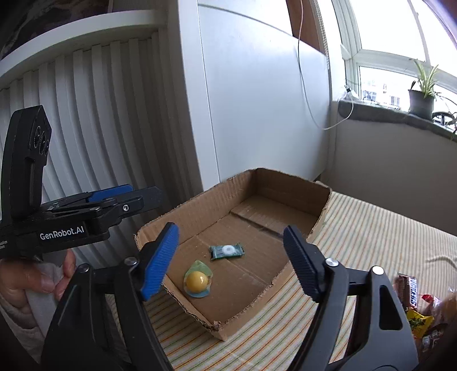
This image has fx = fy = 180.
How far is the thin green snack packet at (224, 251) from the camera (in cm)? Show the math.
Actual size ≈ 4.7 cm
Opposite edges: (210, 253), (243, 249)
Size in the image = √((243 - 210)² + (253 - 249)²) = 33 px
Distance from the camera = focal length · actual size / size in the image = 180 · 4.7 / 33 = 25.6 cm
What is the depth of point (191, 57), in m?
0.20
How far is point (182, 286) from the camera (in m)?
0.19
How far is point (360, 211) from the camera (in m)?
0.27
